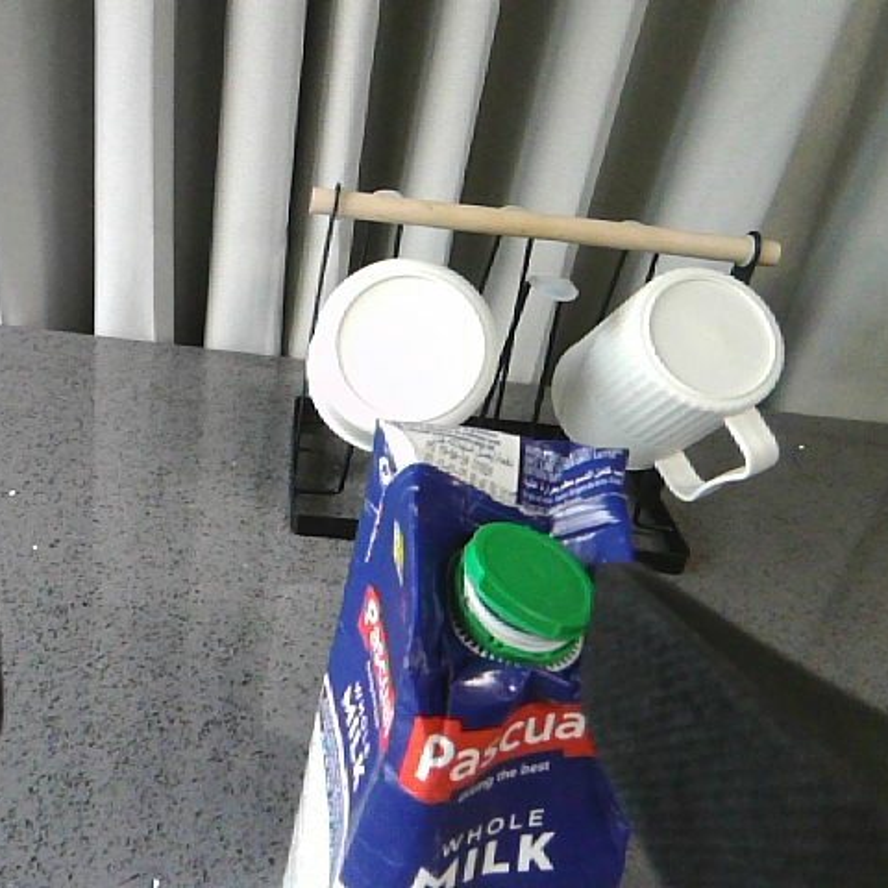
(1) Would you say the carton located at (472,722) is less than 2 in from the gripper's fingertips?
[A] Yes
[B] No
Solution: B
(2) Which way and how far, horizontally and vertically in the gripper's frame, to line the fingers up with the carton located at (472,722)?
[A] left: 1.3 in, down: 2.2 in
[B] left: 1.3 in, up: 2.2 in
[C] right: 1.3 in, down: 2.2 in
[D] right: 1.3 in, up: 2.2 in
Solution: C
